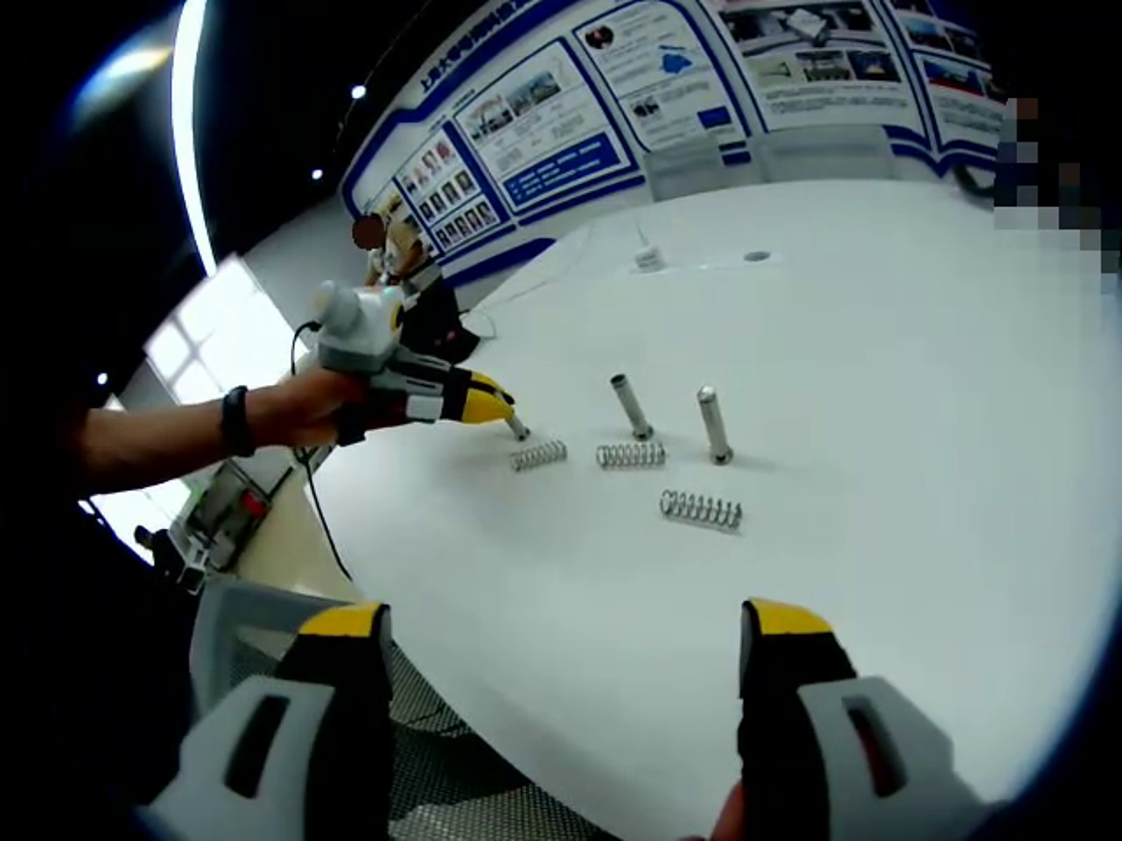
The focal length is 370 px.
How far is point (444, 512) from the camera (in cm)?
33.3
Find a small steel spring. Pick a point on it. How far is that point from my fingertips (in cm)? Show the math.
Where the fingertips would meet: pixel (577, 603), depth ≈ 12.5 cm
Small steel spring: pixel (649, 454), depth ≈ 25.9 cm
Ahead = object depth − fingertip depth = 25.9 − 12.5 = 13.4 cm
Right of the fingertips ≈ 5.5 cm
Down from the fingertips ≈ -4.8 cm
Distance = √(ahead² + right² + down²) = √(13.4² + 5.5² + (-4.8)²) = 15.3 cm
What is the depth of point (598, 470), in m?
0.283
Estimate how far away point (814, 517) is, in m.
0.172
